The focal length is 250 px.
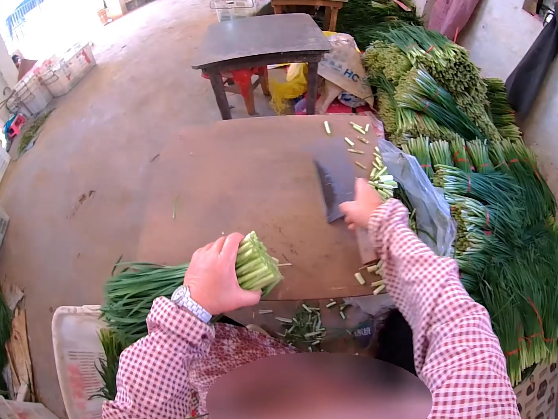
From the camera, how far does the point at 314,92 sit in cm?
103.3

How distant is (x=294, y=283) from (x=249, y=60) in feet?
2.737

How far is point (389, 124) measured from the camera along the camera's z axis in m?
0.974

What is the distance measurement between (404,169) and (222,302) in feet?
2.226

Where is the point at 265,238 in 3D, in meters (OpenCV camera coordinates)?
(-0.028, 0.057, 0.490)

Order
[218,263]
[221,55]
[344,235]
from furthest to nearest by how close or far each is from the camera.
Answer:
1. [221,55]
2. [344,235]
3. [218,263]

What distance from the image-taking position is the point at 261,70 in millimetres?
1141

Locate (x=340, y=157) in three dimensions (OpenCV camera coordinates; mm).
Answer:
(144, -123, 561)

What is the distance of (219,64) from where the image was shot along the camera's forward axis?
0.843m

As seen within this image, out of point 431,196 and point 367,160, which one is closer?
point 367,160

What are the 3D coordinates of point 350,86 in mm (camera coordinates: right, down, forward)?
(362, -647, 1130)

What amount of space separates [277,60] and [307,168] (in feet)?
1.956

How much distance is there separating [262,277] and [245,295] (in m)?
0.036

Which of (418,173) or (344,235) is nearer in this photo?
(344,235)

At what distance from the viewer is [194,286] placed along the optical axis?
310 mm

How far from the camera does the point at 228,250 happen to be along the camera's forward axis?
0.341m

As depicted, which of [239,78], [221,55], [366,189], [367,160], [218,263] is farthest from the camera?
[239,78]

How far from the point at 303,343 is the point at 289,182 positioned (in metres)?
0.551

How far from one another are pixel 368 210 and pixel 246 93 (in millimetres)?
953

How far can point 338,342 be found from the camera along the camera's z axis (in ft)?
2.373

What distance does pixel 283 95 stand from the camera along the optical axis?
1.189 m

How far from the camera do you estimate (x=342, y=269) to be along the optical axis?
1.470ft

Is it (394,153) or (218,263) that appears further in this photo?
(394,153)
